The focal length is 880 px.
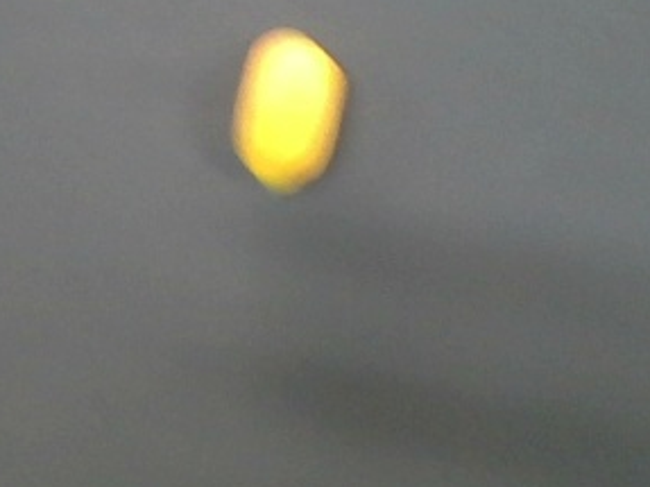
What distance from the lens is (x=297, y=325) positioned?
56.4 centimetres

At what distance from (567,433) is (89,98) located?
37.0 centimetres

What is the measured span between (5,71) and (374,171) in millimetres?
230

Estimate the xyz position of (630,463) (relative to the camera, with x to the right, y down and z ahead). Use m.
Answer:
(0.196, 0.143, 0.595)

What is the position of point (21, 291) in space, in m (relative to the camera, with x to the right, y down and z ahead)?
(-0.199, 0.031, 0.556)

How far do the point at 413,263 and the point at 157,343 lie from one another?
0.172 metres

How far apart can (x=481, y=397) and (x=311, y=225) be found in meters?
0.159

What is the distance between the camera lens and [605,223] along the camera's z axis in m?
0.546

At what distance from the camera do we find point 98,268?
552 millimetres

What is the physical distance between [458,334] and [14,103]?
1.018 ft

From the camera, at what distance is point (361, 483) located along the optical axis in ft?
1.963

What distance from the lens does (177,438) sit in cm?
58.8

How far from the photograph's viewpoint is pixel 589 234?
548 mm

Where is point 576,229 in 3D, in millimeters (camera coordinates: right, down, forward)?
(147, -7, 547)

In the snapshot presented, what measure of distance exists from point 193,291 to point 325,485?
0.164 meters

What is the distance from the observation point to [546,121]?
52.7cm

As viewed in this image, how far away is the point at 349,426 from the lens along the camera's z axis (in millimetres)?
586

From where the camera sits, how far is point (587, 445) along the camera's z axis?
59.1 cm
